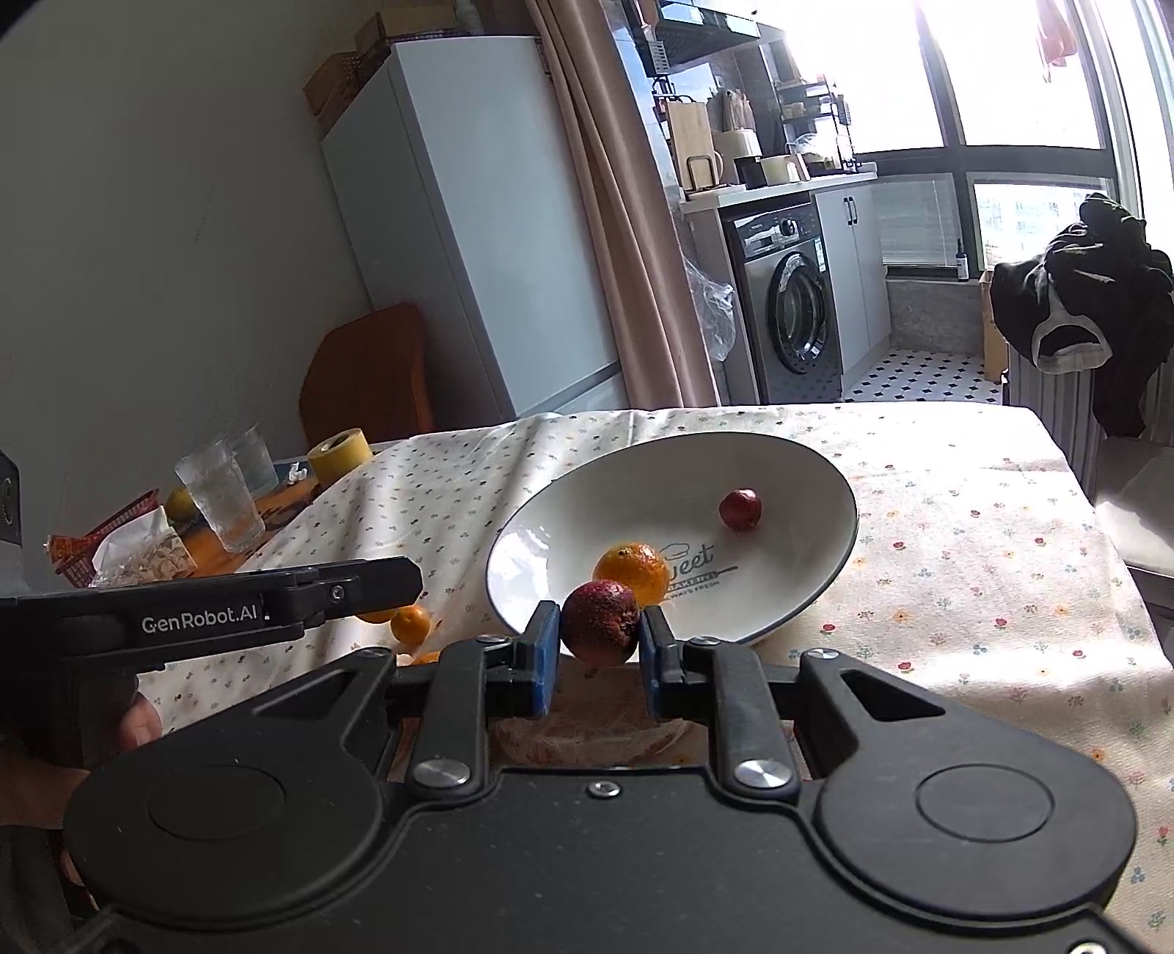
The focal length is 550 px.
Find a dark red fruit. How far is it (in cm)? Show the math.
Pixel: (600, 622)
Edge pixels: (595, 667), (603, 580)
Size in the image = √((603 − 595)² + (667 − 580)²) = 87 px
Physical size ≈ 2.2 cm
Depth = focal length × physical size ÷ size in the image = 550 × 2.2 ÷ 87 = 13.9 cm
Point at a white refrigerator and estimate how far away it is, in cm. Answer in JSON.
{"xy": [470, 221], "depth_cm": 97.2}
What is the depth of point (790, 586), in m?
0.26
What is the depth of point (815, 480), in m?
0.30
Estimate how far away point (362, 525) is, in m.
0.45
